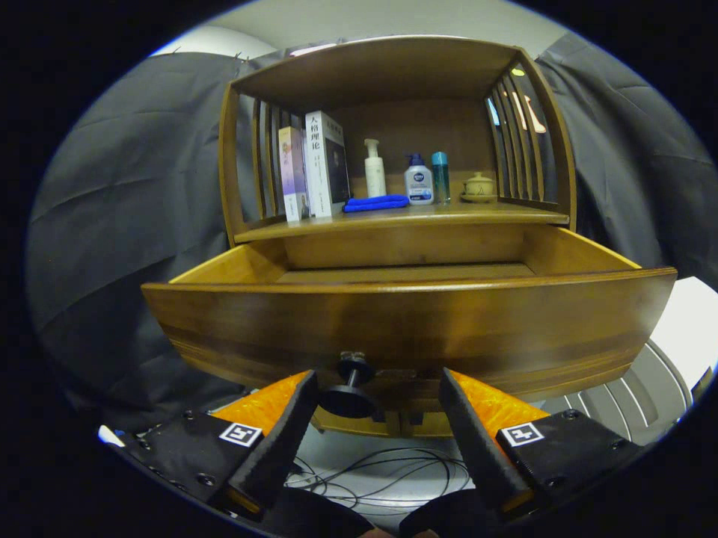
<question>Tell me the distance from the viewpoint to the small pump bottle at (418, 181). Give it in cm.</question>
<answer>The camera is 50.4 centimetres from the small pump bottle at (418, 181).</answer>
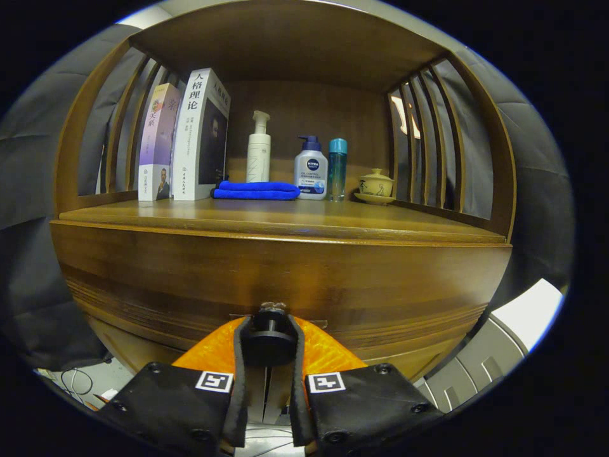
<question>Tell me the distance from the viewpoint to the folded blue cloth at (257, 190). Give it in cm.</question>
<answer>The camera is 31.1 centimetres from the folded blue cloth at (257, 190).</answer>
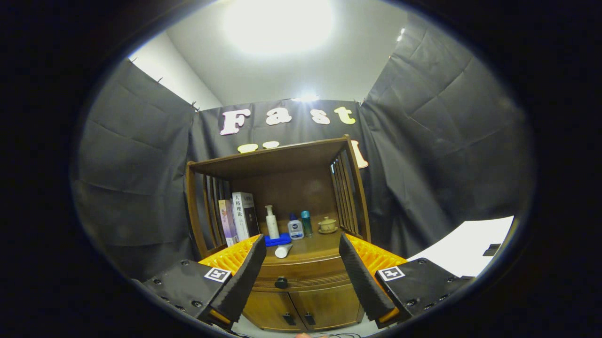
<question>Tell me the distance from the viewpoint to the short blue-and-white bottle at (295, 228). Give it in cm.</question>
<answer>The camera is 61.6 centimetres from the short blue-and-white bottle at (295, 228).</answer>
